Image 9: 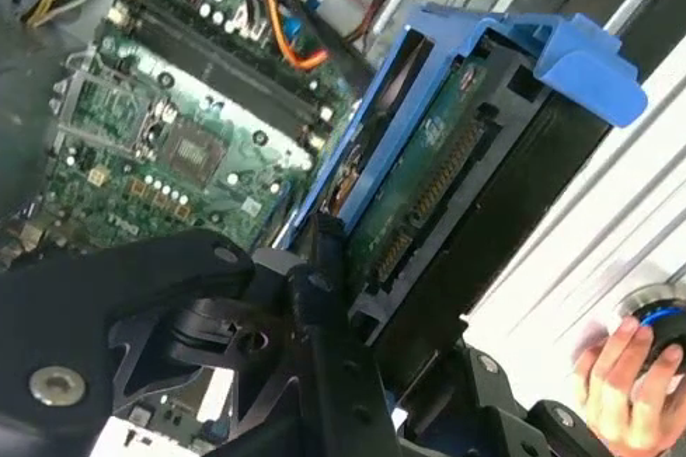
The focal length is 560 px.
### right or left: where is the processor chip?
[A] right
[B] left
B

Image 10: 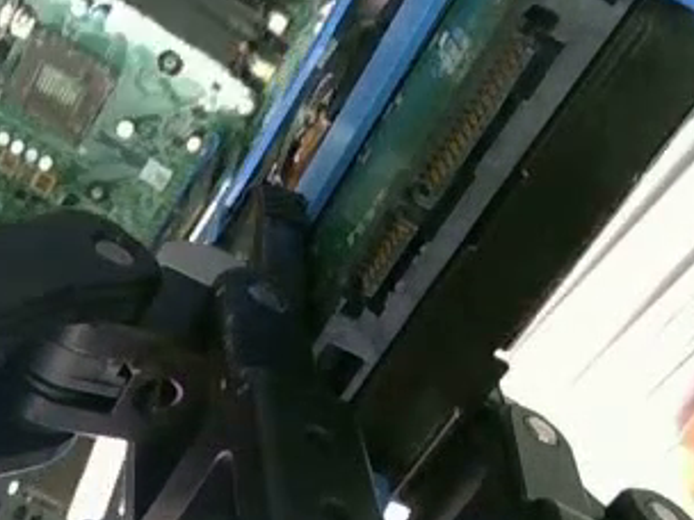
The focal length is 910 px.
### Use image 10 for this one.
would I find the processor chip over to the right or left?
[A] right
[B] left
B

